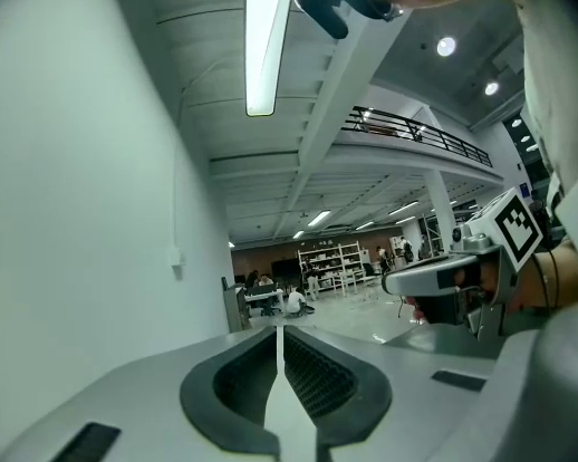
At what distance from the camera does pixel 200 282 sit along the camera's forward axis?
3.942ft

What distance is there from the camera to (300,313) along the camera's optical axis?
4.383 meters

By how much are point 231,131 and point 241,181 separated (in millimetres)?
1006

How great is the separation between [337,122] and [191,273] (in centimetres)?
184.9

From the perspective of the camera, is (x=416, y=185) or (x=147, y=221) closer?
(x=147, y=221)

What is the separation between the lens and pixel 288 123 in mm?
1656

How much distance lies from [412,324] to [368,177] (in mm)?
2904

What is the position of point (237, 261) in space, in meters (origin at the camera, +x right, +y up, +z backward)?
(-1.612, -0.944, -4.987)

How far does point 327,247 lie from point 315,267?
2.520ft

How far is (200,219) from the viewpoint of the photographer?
4.791 ft

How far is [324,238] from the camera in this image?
18.014 ft

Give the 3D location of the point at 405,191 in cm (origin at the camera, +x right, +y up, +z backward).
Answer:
(311.5, 110.8, -402.3)

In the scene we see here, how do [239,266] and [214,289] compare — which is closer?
[214,289]

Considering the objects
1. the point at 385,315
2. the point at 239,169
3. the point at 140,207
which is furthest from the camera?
the point at 385,315

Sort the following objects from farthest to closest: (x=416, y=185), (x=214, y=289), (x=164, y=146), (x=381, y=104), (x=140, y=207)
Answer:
(x=416, y=185) → (x=381, y=104) → (x=214, y=289) → (x=164, y=146) → (x=140, y=207)

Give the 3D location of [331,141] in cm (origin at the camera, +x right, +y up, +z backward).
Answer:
(47.6, 99.5, -174.2)

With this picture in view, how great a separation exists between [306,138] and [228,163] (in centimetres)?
99.3

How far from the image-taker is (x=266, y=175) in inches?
99.90

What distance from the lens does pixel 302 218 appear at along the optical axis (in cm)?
452.6

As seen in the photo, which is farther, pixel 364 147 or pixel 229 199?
pixel 229 199

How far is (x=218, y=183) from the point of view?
2467mm

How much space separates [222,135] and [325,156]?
4.108ft

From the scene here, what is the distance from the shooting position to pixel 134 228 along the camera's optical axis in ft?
1.756
